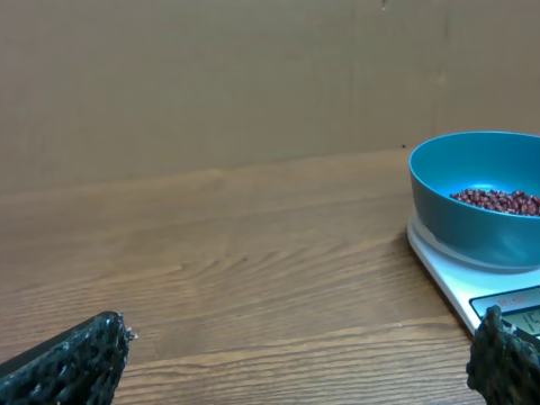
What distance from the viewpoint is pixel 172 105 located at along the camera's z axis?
1.880 feet

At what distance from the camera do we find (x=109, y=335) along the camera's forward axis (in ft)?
0.301

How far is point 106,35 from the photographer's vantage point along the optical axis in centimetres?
52.2

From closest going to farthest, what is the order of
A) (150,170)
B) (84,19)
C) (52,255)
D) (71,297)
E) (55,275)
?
(71,297) < (55,275) < (52,255) < (84,19) < (150,170)

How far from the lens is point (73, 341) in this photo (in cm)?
7.9

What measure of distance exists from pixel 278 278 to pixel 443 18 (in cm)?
45.8

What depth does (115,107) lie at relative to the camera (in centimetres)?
57.2

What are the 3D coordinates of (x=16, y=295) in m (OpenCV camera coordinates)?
(-0.258, 0.095, 0.397)

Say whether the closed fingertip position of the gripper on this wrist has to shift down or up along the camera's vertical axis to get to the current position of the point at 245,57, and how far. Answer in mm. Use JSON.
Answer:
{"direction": "up", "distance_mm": 246}

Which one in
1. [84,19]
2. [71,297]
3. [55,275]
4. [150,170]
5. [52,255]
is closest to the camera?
[71,297]

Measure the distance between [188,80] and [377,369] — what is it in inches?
18.40

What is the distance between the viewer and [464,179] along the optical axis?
1.263ft

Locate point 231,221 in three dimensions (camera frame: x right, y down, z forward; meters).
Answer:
(-0.048, 0.024, 0.472)

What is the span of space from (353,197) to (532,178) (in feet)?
0.683

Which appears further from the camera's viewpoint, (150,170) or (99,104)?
(150,170)

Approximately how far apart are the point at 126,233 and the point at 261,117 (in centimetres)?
26.5

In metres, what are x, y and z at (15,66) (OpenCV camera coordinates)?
(-0.351, -0.188, 0.540)

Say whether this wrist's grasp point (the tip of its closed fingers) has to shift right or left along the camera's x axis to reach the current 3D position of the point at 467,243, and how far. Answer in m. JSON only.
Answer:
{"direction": "right", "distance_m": 0.149}

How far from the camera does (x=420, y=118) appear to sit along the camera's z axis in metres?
0.597

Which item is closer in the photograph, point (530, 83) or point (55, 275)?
point (55, 275)

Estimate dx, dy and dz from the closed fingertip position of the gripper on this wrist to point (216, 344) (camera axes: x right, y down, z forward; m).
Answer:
(-0.052, 0.083, 0.211)

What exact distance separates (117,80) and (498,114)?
62.0cm

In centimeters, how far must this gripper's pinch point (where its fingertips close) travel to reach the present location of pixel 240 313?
24.8

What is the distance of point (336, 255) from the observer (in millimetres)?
383

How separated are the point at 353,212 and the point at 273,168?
0.608ft

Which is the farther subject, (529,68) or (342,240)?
(529,68)

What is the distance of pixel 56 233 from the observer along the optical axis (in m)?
0.498
